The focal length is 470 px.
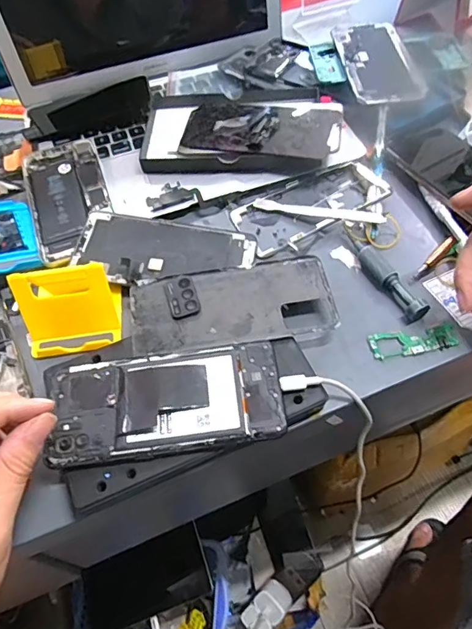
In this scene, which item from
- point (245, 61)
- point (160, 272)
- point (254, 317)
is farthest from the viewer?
point (245, 61)

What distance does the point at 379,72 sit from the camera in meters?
0.507

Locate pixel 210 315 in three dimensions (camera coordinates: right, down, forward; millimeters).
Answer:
(-20, 1, 364)

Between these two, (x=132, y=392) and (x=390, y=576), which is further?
(x=390, y=576)

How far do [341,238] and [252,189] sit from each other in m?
0.101

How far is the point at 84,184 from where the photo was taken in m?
0.455

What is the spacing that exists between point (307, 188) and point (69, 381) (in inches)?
11.09

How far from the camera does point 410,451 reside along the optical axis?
749 millimetres

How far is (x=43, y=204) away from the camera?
1.452ft

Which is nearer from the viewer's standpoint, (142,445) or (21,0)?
(142,445)

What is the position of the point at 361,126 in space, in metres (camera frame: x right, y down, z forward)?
(0.129, -0.193, 0.484)

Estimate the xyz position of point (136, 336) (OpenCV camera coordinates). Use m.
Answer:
(-0.075, 0.017, 0.356)

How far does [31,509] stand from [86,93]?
18.11 inches

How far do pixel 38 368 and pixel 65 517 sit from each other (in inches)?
4.57

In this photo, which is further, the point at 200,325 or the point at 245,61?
the point at 245,61

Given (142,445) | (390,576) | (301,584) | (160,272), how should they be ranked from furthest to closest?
(390,576), (301,584), (160,272), (142,445)

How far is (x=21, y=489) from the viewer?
0.270 meters

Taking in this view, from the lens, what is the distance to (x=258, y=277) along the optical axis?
1.242 feet

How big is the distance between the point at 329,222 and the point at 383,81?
0.636ft

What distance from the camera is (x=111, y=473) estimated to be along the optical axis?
30.4 centimetres

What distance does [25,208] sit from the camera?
0.445 meters

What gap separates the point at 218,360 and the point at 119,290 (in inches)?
4.69

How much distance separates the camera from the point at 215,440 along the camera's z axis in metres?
0.303
